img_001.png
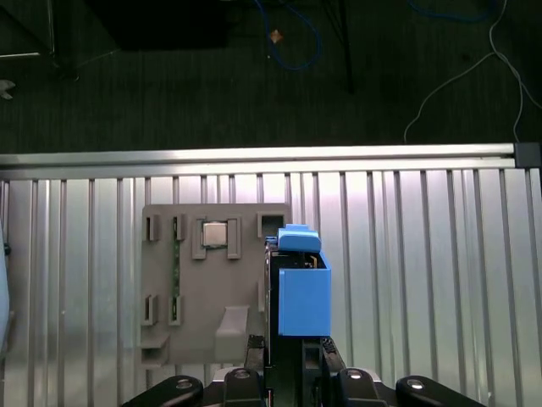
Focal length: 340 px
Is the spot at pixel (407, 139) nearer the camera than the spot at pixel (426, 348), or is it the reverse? the spot at pixel (426, 348)
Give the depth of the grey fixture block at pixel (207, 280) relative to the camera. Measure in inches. roughly 18 inches
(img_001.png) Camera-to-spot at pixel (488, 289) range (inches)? roughly 19 inches
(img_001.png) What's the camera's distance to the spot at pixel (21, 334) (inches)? roughly 18 inches
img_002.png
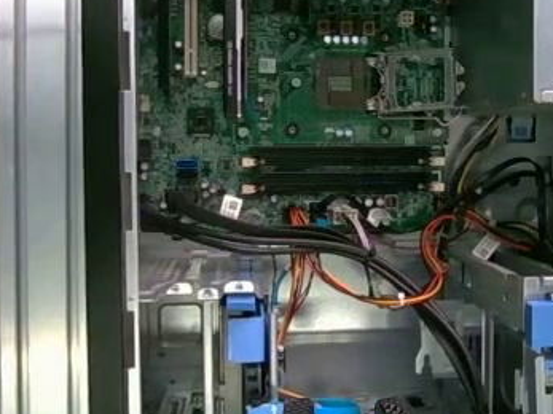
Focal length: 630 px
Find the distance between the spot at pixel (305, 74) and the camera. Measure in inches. roughly 20 inches
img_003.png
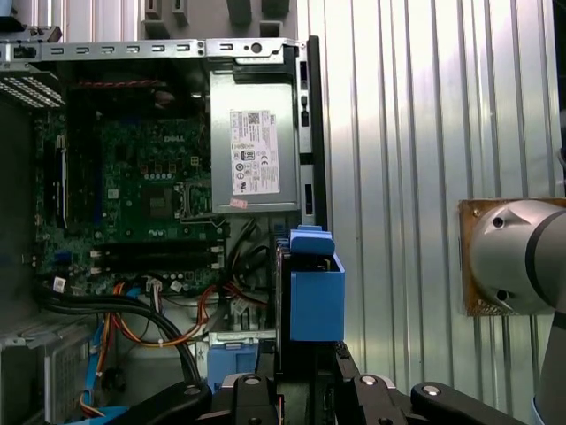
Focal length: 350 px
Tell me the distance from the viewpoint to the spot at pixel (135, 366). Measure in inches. roughly 18 inches
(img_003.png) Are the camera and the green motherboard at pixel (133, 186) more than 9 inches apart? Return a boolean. true
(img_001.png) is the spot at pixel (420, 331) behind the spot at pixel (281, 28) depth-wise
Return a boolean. false
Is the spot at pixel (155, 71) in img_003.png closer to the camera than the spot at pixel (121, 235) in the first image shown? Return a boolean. true
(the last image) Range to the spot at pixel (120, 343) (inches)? roughly 18 inches
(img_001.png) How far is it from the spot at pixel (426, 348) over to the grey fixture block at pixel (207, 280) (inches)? roughly 13 inches
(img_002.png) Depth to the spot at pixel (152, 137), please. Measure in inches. roughly 19 inches
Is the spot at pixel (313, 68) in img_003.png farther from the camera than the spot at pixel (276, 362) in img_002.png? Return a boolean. false
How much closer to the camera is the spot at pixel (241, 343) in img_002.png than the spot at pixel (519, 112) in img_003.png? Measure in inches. 5 inches
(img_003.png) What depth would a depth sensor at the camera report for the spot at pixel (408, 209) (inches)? roughly 19 inches
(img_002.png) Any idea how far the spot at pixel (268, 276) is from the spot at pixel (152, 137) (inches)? roughly 6 inches
